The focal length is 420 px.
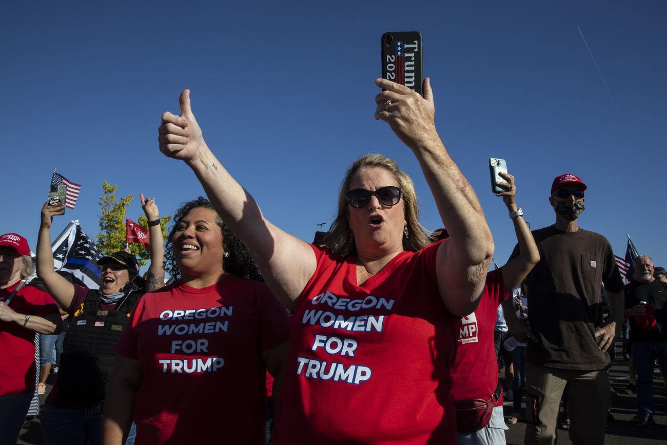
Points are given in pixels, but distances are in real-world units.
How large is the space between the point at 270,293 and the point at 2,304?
2564mm

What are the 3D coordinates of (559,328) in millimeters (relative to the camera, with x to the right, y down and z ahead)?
(1856, 868, 3477)

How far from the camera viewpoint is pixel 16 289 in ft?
12.4

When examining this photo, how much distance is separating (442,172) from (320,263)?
80cm

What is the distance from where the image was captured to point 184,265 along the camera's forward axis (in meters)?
2.46

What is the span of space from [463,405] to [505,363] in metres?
5.55

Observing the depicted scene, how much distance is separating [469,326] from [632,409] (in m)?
6.29

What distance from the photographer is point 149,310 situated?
240 centimetres

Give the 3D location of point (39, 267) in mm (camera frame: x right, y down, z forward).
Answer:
(-2455, 377, 3533)

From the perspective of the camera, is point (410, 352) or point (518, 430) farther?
point (518, 430)

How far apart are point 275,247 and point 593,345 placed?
3031 mm

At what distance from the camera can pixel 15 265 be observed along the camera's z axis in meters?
3.84

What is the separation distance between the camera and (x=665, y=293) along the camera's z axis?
6.85m

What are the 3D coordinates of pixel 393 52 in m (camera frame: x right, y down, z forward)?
(0.23, -0.65, 1.62)

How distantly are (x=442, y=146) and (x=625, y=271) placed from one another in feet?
48.6

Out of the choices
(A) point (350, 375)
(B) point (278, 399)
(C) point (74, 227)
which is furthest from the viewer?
(C) point (74, 227)

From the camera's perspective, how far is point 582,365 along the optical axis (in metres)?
3.38

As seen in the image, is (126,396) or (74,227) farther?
(74,227)

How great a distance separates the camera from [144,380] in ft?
7.39

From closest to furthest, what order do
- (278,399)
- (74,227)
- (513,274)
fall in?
(278,399)
(513,274)
(74,227)

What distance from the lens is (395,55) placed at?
1612mm

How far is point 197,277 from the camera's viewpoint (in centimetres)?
255
